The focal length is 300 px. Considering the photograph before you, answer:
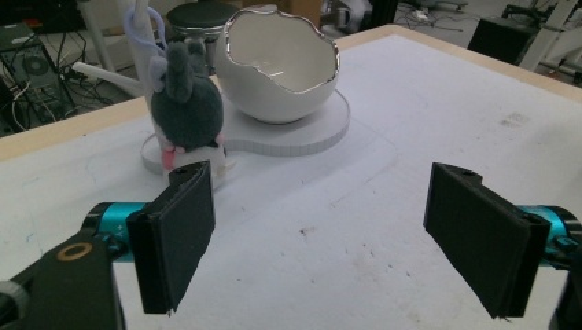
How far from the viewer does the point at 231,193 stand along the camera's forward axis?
0.280 m

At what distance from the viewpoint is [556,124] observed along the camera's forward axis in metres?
0.401

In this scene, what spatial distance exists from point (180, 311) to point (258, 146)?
0.171 m

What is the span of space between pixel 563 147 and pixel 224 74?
41.1cm

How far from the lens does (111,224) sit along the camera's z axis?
75mm

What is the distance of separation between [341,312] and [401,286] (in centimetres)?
5.2

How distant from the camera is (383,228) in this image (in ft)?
0.850

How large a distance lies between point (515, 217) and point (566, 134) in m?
0.443

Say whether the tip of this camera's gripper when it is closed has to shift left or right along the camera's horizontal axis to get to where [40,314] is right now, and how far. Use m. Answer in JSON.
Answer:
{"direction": "left", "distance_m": 0.049}

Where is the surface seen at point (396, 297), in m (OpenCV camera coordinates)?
(0.076, 0.096, 0.215)

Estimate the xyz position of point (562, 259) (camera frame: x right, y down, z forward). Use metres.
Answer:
(0.061, 0.021, 0.067)

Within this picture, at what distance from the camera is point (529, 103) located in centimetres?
43.9

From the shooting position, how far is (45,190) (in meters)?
0.269

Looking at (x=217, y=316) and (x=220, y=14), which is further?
(x=220, y=14)

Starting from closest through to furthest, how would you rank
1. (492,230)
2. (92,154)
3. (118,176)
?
1. (492,230)
2. (118,176)
3. (92,154)

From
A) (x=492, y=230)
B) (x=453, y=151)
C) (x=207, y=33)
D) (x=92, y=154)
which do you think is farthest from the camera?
(x=207, y=33)

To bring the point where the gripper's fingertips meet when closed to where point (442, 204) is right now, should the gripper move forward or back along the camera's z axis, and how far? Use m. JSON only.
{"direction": "back", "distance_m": 0.020}

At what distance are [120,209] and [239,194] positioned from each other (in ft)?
0.665

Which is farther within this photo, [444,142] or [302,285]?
[444,142]

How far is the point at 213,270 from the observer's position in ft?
0.733

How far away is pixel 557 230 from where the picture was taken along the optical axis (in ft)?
0.228

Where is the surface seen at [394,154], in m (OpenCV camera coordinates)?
(0.116, -0.012, 0.334)

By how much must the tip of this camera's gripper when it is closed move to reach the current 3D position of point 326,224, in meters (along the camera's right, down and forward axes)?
(0.021, 0.044, 0.145)

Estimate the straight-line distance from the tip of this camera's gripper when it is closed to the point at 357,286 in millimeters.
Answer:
141

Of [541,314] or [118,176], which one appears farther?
[118,176]

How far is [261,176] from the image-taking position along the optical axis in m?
0.297

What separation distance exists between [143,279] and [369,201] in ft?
0.786
